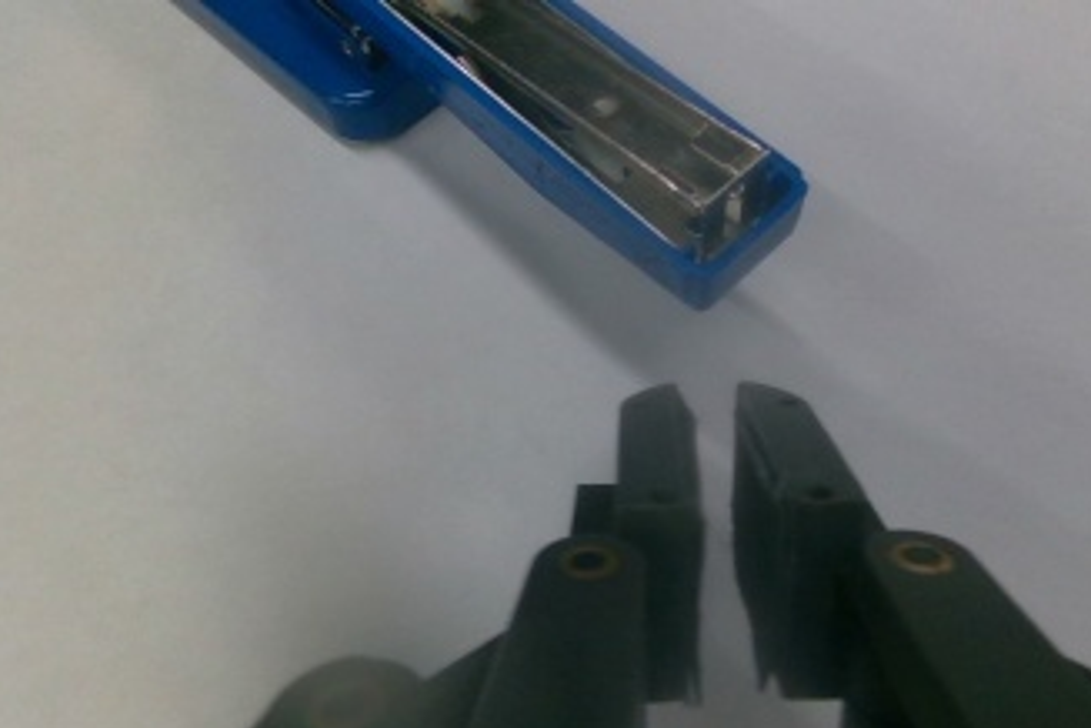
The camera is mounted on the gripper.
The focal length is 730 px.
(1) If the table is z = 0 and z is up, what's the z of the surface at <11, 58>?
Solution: It's 0.0 cm up.
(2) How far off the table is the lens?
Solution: It's 12.2 cm up.
